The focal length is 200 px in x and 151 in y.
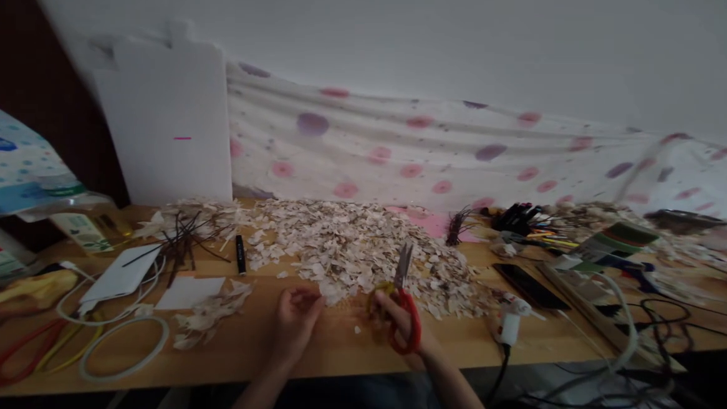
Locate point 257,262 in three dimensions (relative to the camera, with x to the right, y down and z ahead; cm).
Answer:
(-24.9, 17.8, 43.7)

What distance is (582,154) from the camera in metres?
0.853

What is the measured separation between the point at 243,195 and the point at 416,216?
2.201 feet

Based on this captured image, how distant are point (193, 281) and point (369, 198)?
62.3cm

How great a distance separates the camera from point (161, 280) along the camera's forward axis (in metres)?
0.343

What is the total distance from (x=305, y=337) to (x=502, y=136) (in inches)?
34.67

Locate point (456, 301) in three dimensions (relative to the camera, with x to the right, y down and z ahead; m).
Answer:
(0.200, 0.282, 0.477)

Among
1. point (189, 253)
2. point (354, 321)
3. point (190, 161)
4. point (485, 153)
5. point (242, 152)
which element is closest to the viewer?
point (354, 321)

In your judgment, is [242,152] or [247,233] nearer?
[247,233]

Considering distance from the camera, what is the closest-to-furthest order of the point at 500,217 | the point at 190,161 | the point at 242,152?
the point at 190,161 → the point at 242,152 → the point at 500,217

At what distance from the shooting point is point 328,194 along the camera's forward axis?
74.8cm

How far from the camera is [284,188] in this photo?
0.692 m

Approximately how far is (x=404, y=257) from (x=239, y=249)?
381mm

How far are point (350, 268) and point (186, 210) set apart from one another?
46.5 cm

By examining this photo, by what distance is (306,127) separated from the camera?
0.552 meters

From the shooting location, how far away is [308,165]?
0.645 m

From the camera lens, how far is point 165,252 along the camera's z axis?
1.273ft

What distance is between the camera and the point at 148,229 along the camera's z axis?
40.8 centimetres

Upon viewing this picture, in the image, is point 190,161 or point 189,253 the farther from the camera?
point 190,161

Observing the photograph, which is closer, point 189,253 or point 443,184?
point 189,253

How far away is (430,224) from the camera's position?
2.564 ft

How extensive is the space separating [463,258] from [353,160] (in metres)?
0.515

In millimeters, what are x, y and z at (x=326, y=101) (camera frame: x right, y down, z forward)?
(-102, -370, 510)
